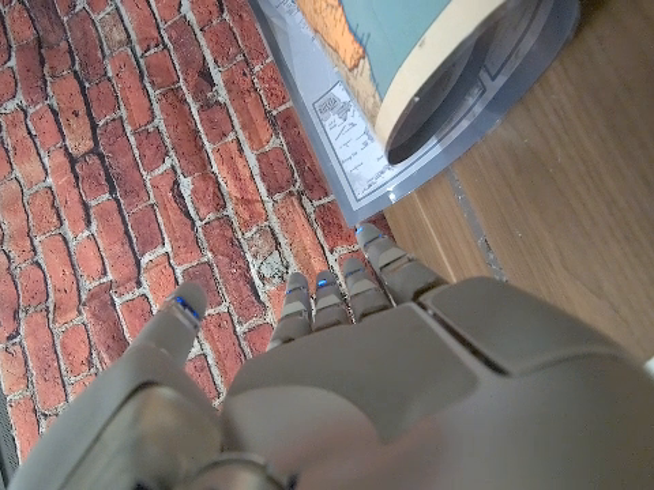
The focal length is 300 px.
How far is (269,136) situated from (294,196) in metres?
0.128

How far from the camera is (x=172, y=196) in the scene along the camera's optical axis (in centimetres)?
57.6

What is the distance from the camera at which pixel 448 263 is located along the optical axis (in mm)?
401

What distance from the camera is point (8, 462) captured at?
102.3cm

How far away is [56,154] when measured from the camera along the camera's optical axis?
0.582 meters

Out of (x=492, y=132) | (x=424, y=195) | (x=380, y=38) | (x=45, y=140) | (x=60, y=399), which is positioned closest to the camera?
(x=380, y=38)

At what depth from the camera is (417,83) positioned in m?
0.137

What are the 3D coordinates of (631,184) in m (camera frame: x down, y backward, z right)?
(-0.026, -0.167, 0.143)

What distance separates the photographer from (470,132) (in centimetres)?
25.3

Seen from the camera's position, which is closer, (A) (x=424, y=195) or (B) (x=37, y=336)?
(A) (x=424, y=195)

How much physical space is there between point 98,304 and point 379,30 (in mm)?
653

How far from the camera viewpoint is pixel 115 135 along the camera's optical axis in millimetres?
588

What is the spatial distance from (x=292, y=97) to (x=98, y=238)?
1.627ft

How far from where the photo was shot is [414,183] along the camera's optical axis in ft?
1.025

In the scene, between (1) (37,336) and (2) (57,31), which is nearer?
(1) (37,336)

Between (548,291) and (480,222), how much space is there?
74 millimetres

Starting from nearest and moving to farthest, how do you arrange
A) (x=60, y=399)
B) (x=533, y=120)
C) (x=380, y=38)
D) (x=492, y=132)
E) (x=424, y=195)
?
(x=380, y=38)
(x=533, y=120)
(x=492, y=132)
(x=424, y=195)
(x=60, y=399)

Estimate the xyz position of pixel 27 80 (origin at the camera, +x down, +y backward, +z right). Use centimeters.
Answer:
(-34.9, -60.5, -68.7)

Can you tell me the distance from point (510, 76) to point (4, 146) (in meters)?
0.925

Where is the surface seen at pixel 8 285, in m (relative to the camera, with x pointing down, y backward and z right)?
(0.078, -0.547, -0.679)

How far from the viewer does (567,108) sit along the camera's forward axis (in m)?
0.180

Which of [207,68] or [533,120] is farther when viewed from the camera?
[207,68]

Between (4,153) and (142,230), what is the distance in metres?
0.388
